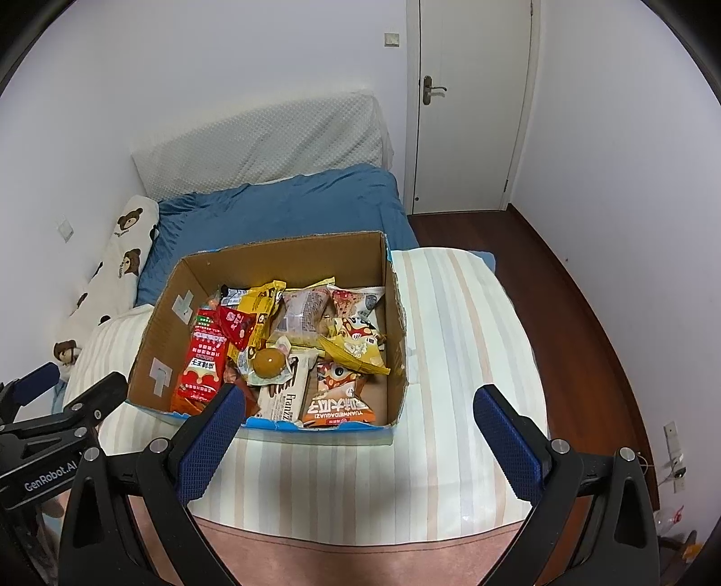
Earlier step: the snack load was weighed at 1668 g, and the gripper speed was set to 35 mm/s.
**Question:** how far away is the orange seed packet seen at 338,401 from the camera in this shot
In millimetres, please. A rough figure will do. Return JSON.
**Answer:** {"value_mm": 308}

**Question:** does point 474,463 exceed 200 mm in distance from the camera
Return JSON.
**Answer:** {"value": true}

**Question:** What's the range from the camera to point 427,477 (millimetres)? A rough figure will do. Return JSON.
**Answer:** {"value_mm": 277}

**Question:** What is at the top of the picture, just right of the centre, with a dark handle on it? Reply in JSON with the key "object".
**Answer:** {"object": "door"}

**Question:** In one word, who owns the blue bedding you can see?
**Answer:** Unknown

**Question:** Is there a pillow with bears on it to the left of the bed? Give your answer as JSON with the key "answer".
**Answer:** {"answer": "yes"}

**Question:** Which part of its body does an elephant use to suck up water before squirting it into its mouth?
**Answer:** An elephant uses its trunk to suck up water.

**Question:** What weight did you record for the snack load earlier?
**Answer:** The snack load was recorded at 1668 g.

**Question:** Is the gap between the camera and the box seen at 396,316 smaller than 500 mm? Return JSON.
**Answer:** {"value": true}

